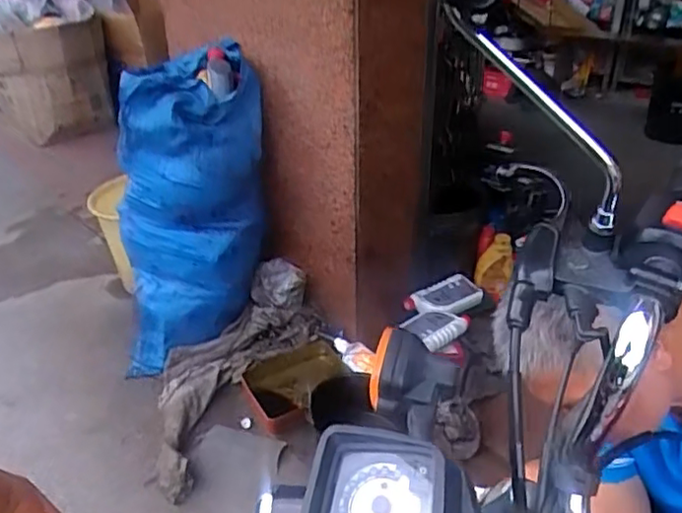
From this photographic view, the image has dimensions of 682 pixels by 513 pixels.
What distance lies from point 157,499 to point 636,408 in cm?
114.8

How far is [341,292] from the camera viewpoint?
1.824 m

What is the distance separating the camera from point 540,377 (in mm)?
764

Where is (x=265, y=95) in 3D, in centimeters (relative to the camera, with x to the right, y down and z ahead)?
(-20.0, -42.7, 169.4)

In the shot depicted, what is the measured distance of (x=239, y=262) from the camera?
1790 millimetres

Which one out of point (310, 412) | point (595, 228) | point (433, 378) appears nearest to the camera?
point (595, 228)

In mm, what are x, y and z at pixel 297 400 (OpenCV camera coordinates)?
(-116, 381, 1695)

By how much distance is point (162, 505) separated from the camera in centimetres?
150.0

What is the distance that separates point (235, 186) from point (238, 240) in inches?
5.52

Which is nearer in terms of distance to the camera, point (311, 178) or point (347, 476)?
point (347, 476)

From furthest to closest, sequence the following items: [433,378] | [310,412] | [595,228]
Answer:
1. [310,412]
2. [433,378]
3. [595,228]

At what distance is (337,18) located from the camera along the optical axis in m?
1.341

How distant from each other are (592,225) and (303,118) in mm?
1254

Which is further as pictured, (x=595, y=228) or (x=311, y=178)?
(x=311, y=178)

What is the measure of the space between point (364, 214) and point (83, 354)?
37.10 inches

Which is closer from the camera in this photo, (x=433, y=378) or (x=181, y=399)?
(x=433, y=378)

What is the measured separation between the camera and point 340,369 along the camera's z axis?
172.4 centimetres

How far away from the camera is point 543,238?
0.458 meters

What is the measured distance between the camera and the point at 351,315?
1.841 meters

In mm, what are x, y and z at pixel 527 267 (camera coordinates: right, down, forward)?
(130, 8, 446)

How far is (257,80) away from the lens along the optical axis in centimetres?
169.1

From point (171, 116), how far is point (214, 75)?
0.499 feet

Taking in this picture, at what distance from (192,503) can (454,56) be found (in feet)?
5.046
